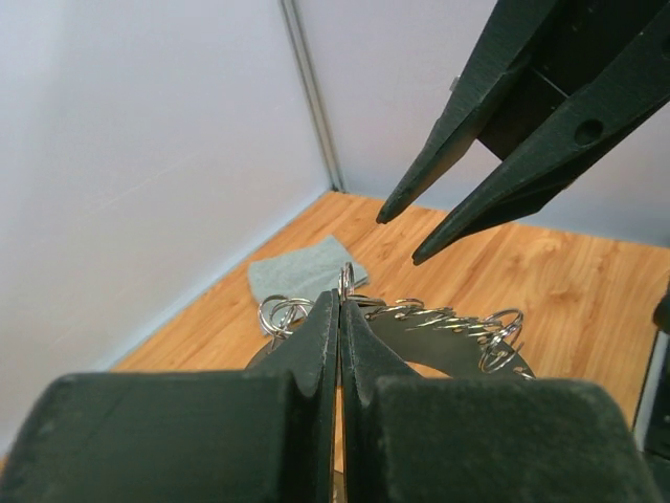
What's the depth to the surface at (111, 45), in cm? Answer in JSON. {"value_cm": 62.2}
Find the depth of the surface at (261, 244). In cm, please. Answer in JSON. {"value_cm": 91.4}
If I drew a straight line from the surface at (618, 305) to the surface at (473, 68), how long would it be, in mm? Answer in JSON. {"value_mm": 544}
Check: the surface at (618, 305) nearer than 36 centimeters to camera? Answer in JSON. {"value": false}
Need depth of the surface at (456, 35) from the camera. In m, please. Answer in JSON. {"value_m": 0.690}
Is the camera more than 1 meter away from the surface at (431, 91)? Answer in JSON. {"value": false}
